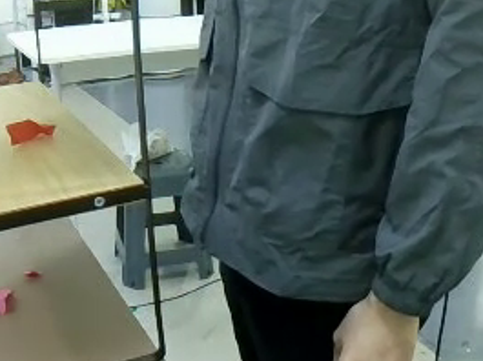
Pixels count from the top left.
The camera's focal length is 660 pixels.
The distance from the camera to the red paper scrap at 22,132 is 573 millimeters.
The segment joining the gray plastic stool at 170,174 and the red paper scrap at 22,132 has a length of 1732 millimeters.
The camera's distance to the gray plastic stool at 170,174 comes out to 2300 millimeters.
